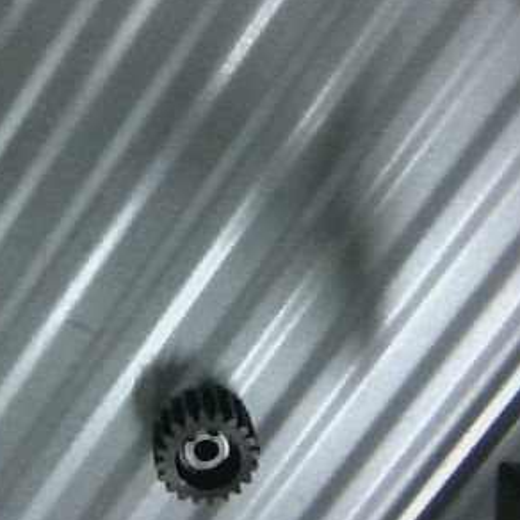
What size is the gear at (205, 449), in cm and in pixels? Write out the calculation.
Actual size ~ 2.2 cm
Edges: (194, 388), (215, 497)
Size in pixels = sqrt((215 - 194)**2 + (497 - 388)**2) = 111 px
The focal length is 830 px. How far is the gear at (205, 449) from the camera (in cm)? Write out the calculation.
Depth = focal length * actual size / size in pixels = 830 * 2.2 / 111 = 16.5 cm
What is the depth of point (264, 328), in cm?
17.4
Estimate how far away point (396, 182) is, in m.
0.169
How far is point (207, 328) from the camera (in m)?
0.173
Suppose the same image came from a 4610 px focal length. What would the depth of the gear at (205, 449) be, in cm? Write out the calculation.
Depth = focal length * actual size / size in pixels = 4610 * 2.2 / 111 = 91.4 cm
